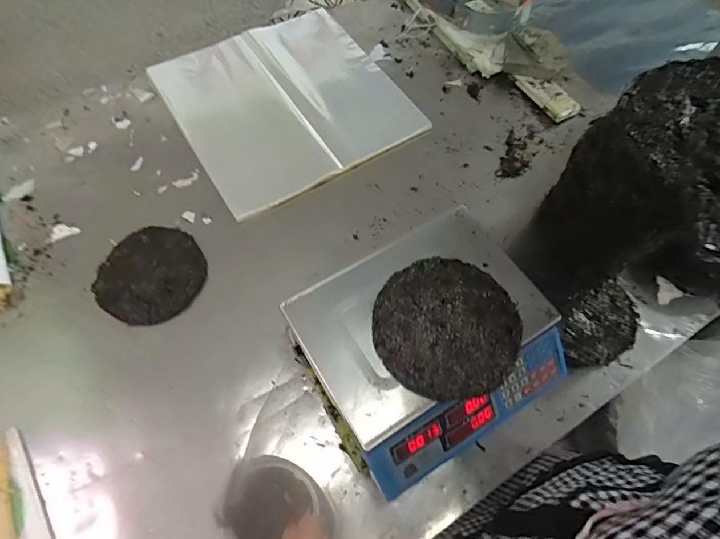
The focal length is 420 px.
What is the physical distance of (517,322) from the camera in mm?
594

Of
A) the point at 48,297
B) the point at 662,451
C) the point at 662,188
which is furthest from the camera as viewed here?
the point at 662,451

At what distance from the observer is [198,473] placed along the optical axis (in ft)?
2.240

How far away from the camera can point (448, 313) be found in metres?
0.591

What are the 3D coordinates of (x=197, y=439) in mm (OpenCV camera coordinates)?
(-269, 281, 701)

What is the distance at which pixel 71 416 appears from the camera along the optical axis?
698 mm

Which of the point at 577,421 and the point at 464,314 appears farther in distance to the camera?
the point at 577,421

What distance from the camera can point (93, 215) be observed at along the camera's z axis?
2.885 ft

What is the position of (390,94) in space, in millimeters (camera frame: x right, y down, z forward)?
(79, -455, 1106)

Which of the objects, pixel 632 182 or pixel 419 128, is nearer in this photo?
pixel 632 182

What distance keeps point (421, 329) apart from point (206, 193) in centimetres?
58.5

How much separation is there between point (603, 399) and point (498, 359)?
346 millimetres

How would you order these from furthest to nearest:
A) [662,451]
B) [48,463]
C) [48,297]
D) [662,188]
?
[662,451] → [48,297] → [48,463] → [662,188]

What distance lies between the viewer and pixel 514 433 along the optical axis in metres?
0.726

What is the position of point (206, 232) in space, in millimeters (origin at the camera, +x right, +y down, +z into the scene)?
(-314, -76, 867)

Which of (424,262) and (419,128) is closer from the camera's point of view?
(424,262)

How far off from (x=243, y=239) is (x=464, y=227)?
1.435 ft

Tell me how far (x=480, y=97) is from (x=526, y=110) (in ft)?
0.414

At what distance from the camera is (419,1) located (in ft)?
4.327

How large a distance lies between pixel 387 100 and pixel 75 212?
769 millimetres

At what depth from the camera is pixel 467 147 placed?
103.6cm

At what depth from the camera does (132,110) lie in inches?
40.57

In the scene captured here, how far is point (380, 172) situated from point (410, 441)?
587 mm
